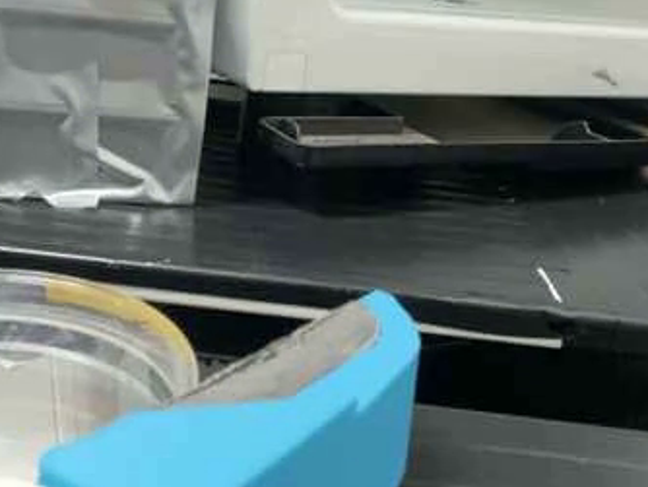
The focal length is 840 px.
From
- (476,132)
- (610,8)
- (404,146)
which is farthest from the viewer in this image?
(610,8)

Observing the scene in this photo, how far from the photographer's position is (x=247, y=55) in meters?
0.339

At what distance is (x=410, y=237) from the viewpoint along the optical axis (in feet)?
1.068

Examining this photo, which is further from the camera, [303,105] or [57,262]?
[303,105]

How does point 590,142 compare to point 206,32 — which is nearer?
point 206,32

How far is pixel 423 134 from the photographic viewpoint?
0.402 metres

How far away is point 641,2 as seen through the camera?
1.735 ft

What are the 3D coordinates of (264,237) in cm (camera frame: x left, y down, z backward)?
(2.2, -0.2, -30.9)

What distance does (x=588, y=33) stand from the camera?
0.424m

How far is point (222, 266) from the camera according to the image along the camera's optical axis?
0.283 meters

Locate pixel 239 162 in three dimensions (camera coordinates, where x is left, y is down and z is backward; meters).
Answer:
(0.040, -0.038, -0.393)

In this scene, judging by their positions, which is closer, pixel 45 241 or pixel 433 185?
pixel 45 241

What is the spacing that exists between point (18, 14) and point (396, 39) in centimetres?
15.9

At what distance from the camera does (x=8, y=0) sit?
289mm

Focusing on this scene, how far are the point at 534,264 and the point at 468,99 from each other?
0.485 feet

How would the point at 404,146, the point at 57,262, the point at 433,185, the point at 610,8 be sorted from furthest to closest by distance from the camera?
the point at 610,8, the point at 433,185, the point at 404,146, the point at 57,262

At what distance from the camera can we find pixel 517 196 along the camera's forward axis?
38.8 cm

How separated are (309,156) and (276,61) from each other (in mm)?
47

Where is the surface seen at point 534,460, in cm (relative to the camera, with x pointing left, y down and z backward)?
(-4.6, 4.8, -19.3)

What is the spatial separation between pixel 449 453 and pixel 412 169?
0.231 meters

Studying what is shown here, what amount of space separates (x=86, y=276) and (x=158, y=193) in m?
0.058

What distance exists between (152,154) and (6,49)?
64 millimetres

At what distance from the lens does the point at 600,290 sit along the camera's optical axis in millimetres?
300
